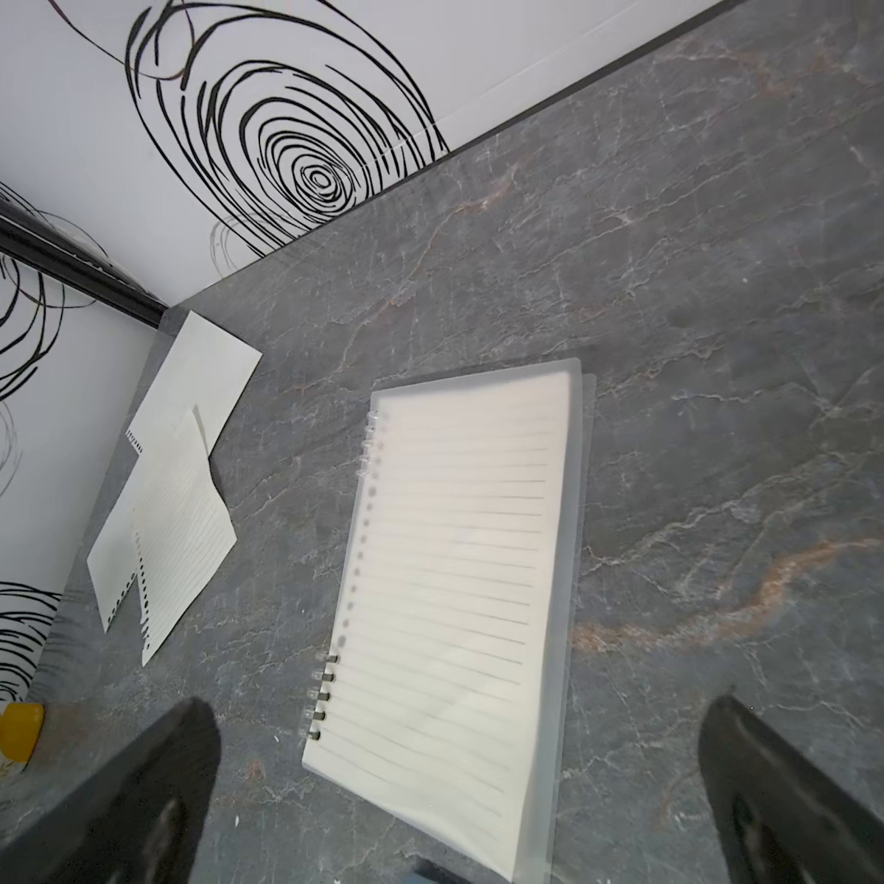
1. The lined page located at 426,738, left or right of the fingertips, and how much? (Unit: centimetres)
Left by 1.7 centimetres
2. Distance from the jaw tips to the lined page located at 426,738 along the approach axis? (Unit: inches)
3.8 inches
